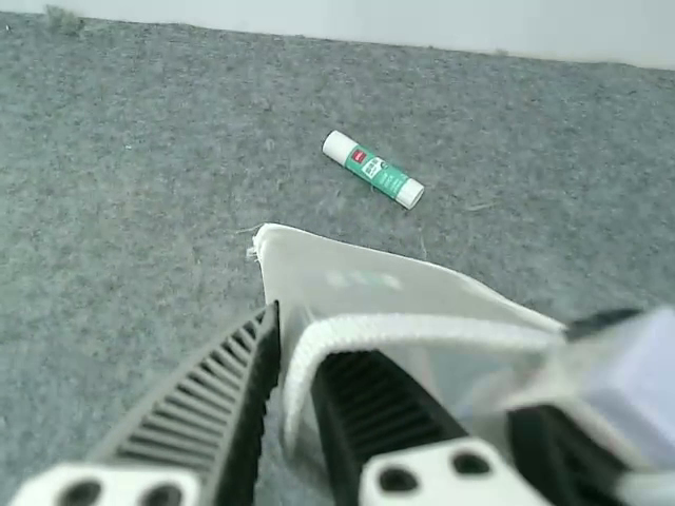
Confirm or deny: the glue stick at column 371, row 170 is wider than 4 centimeters.
Nope.
Roughly how long would you say the glue stick at column 371, row 170 is?
Around 8.0 centimeters.
What's the range from the camera to the glue stick at column 371, row 170?
Around 32.3 centimeters.
